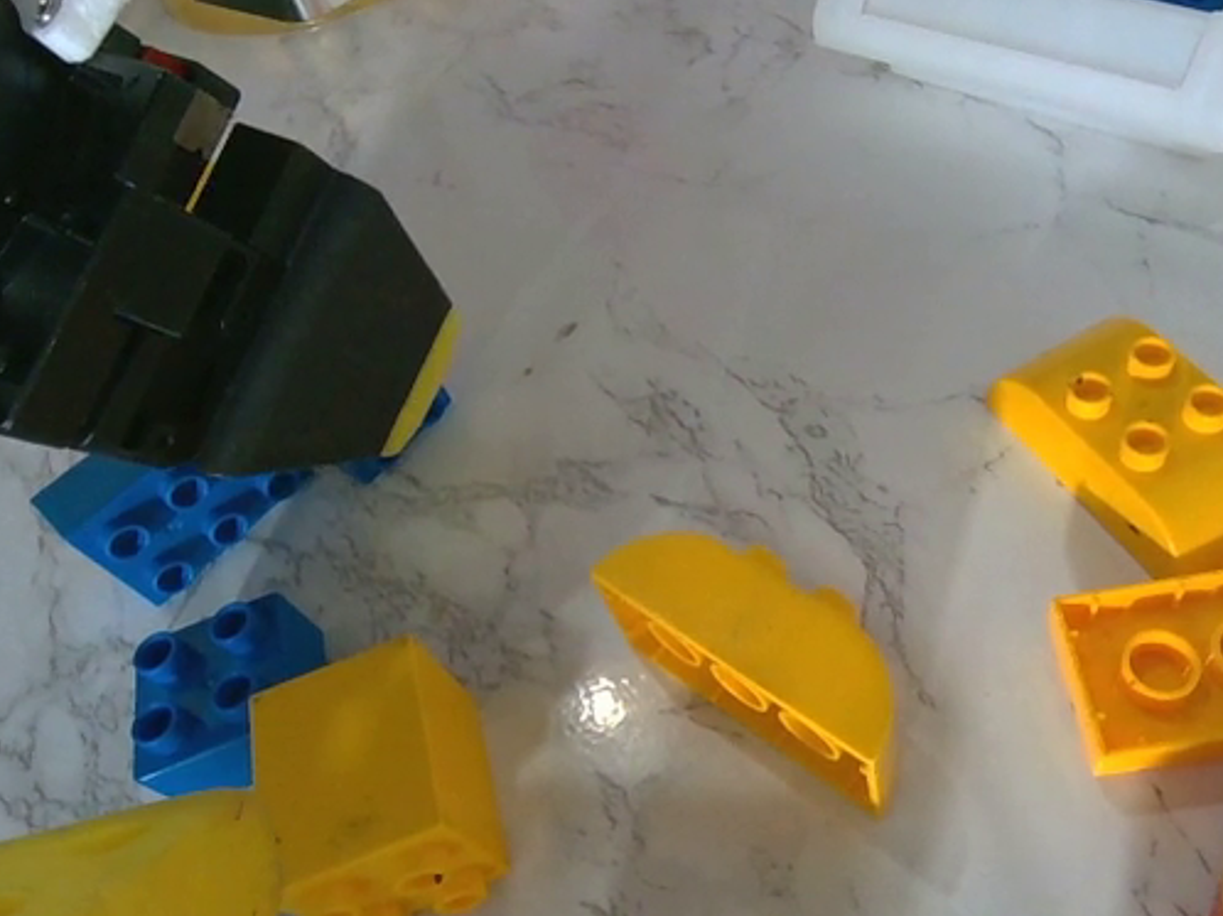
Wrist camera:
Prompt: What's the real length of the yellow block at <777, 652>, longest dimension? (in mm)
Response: 59

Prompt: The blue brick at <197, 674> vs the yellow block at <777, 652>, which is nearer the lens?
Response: yellow block

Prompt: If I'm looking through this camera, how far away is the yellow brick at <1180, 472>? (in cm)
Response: 18.7

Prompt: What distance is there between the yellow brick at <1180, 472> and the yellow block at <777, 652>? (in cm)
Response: 8.8

